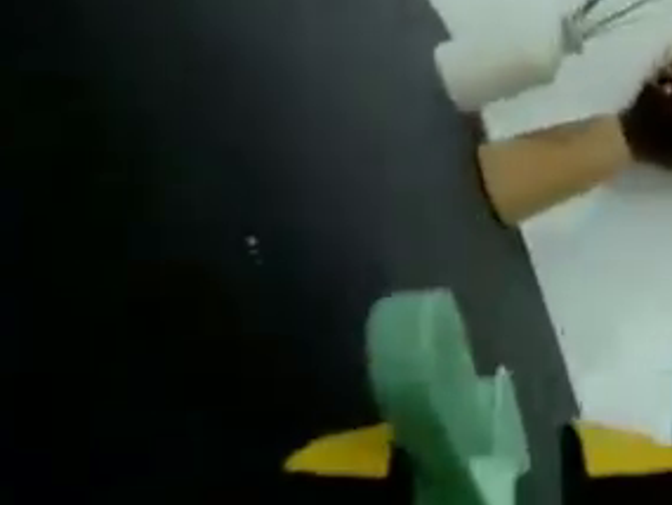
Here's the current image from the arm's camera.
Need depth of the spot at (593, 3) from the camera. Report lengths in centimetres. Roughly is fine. 37
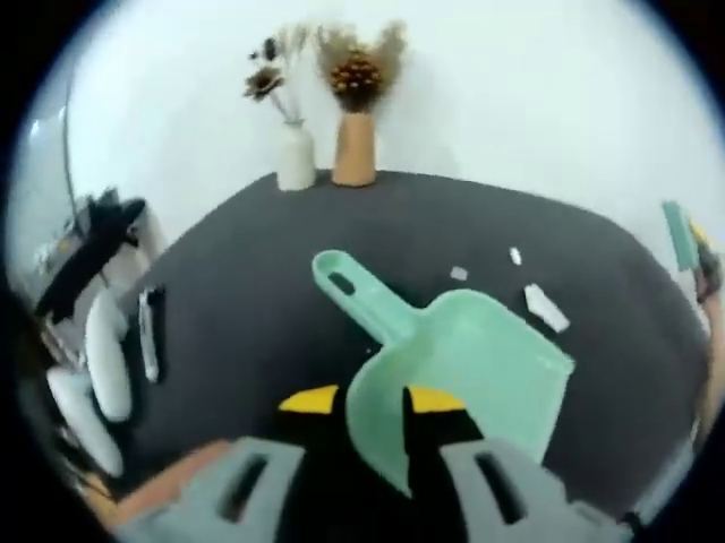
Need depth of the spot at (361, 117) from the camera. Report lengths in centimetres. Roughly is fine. 35
